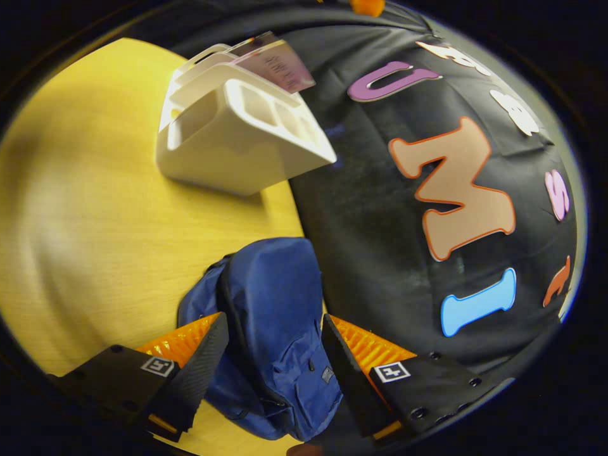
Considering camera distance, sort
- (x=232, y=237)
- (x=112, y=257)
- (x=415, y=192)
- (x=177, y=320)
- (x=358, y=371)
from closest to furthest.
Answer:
(x=358, y=371), (x=112, y=257), (x=177, y=320), (x=232, y=237), (x=415, y=192)

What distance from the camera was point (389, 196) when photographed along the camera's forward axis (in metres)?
0.51

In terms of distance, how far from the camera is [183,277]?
0.19 meters

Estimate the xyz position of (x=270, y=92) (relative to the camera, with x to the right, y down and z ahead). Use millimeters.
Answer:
(-56, -295, 302)

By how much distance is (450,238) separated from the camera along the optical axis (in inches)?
17.22

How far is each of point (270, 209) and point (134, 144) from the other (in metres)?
0.34

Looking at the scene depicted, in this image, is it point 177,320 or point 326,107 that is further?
point 326,107

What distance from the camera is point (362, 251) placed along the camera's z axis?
559 mm

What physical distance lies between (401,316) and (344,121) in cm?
68.7

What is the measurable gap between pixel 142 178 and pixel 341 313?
0.65m

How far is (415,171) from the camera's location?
0.47m

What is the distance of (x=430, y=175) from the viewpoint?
44.7cm

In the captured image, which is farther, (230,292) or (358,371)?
(230,292)

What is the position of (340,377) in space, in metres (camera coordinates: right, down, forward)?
(0.023, 0.091, 0.080)

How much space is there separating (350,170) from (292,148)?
357 mm

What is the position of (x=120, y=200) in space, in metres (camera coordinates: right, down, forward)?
(-0.191, -0.036, 0.145)

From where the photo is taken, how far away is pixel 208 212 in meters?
0.27

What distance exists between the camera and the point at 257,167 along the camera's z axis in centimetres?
28.3

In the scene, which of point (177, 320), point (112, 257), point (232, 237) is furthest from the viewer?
point (232, 237)

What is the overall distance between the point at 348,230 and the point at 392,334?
1.317ft

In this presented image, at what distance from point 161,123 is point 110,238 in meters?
0.23

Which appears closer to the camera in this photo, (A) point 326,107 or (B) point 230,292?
(B) point 230,292

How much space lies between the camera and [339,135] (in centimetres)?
56.0
